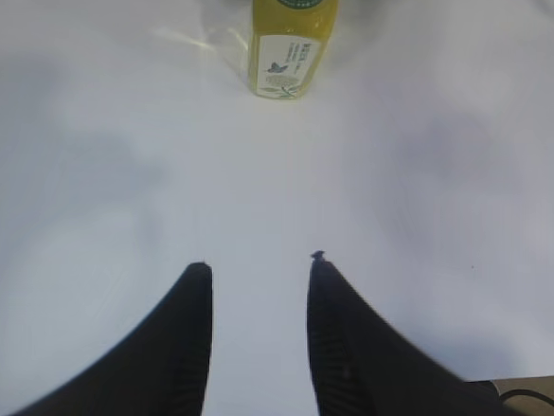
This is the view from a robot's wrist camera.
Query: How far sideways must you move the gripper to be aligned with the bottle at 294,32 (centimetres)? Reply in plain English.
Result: The arm's lateral step to align the jaws with the bottle at 294,32 is 2.6 cm right.
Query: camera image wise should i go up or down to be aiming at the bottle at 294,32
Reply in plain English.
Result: In my own camera frame, to point at the bottle at 294,32 I have to go up.
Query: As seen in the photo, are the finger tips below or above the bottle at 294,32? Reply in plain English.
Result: In the photo, the finger tips are below the bottle at 294,32.
